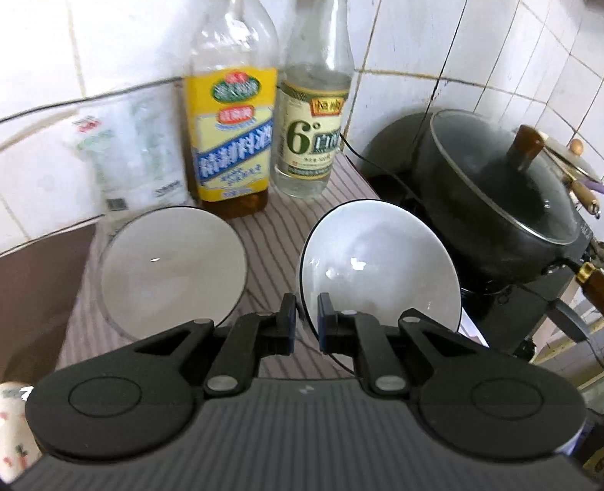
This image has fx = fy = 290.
<question>Check whether the distance from the camera to the spot at (452,289) is below 7.1 centimeters.</question>
<answer>No</answer>
<question>At which pixel can you see the black lidded pot, and how far away, in centimeters?</question>
<answer>(505,203), 23 centimeters</answer>
<question>Does the photo show a white bag?</question>
<answer>Yes</answer>
